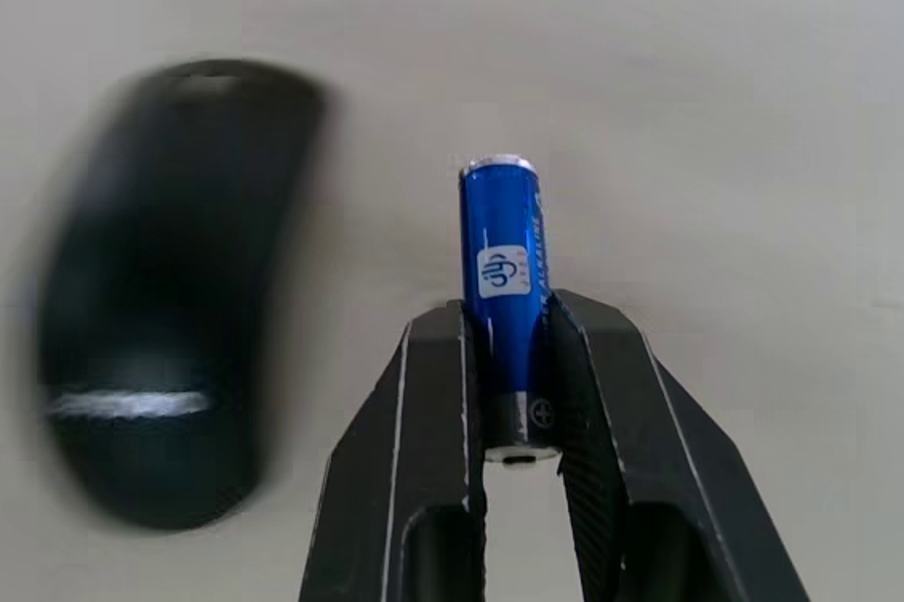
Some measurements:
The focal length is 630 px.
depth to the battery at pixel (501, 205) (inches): 3.8
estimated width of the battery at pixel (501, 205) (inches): 0.4
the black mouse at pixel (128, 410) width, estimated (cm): 5.1
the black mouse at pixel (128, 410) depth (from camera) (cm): 12.9
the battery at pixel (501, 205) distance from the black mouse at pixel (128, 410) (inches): 3.6
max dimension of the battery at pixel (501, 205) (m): 0.047
